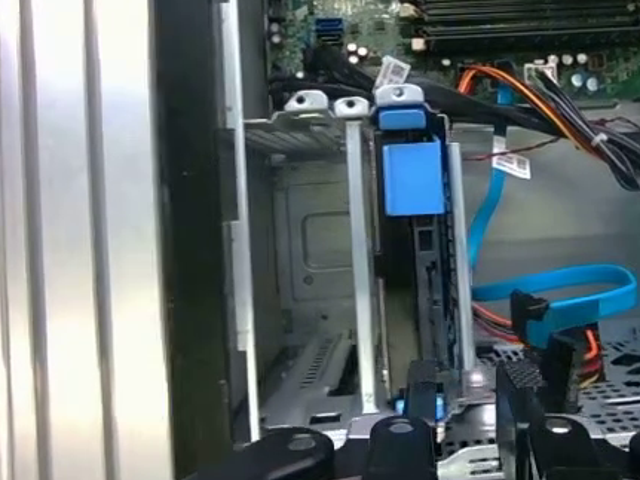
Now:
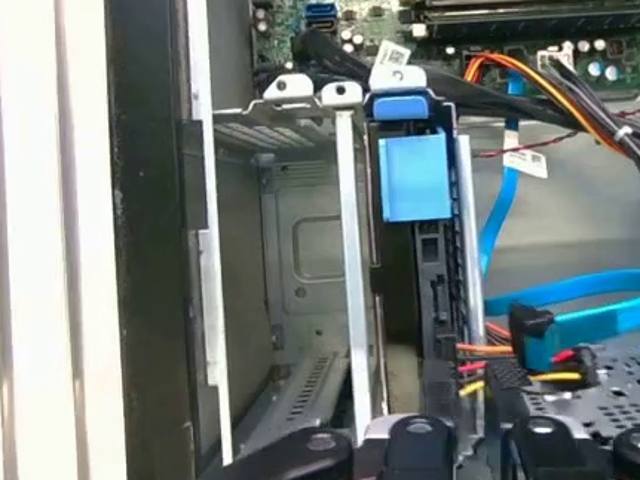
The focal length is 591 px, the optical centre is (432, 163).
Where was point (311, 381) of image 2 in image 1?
[318, 358]
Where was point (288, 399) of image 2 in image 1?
[298, 373]
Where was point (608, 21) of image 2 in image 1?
[589, 37]
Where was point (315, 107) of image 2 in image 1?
[328, 118]
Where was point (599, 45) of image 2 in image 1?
[581, 58]
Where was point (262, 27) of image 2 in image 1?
[275, 39]
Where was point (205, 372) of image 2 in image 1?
[236, 340]
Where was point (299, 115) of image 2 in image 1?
[312, 122]
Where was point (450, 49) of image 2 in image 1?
[446, 61]
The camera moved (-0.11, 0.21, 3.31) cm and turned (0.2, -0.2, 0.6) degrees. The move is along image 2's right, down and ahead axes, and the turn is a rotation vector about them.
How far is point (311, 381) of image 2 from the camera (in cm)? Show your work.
In image 1: (318, 358)
Lens distortion: small
Without the rotation = (318, 358) rotated by (-0.2, 0.2, -0.6) degrees = (322, 361)
Disparity in y = 361 - 381 = -20 px
Pixels from centre = 361 - 163 = 198 px
Depth = (focal length * move down - pixels from centre * move ahead) / disparity = (591 * 0.21 - 198 * 3.31) / (-20) = (124.11 - 655.38) / (-20) = -531.27 / (-20) = 26.6 cm
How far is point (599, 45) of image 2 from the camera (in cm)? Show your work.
In image 1: (581, 58)
Lens distortion: small
Without the rotation = (581, 58) rotated by (-0.2, 0.2, -0.6) degrees = (582, 58)
Disparity in x = 582 - 599 = -17 px
Pixels from centre = 582 - 432 = 150 px
Depth = (focal length * move right - pixels from centre * move ahead) / disparity = (591 * (-0.11) - 150 * 3.31) / (-17) = (-65.01 - 496.5) / (-17) = -561.51 / (-17) = 33.0 cm
